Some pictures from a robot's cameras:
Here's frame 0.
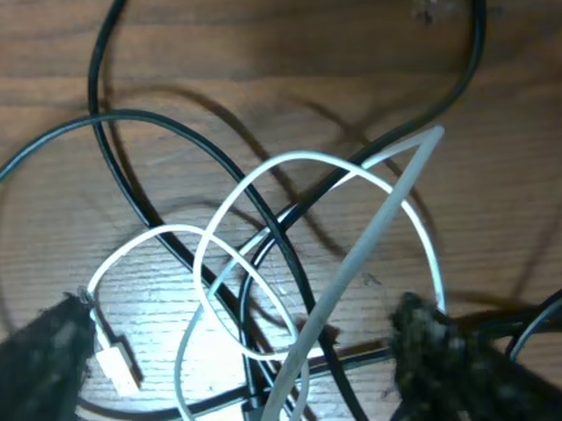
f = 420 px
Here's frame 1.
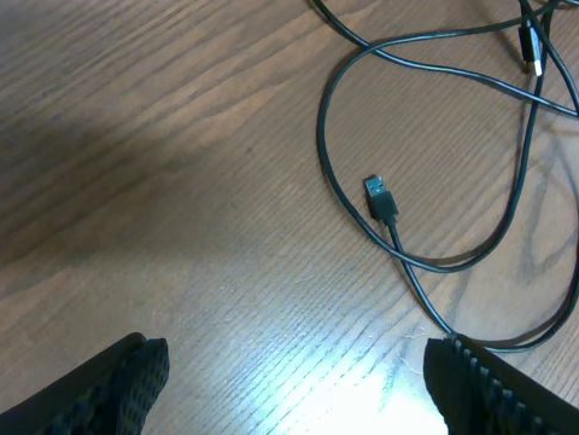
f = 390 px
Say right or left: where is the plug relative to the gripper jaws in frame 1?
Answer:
right
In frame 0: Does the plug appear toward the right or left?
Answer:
left
